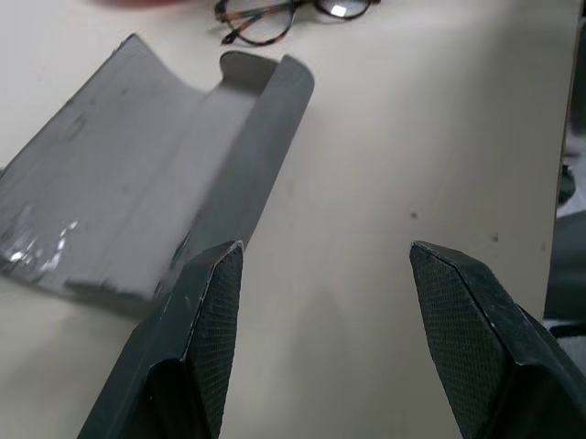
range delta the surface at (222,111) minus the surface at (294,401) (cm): 9.9
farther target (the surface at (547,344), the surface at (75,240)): surface at (75,240)
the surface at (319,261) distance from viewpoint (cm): 15.8
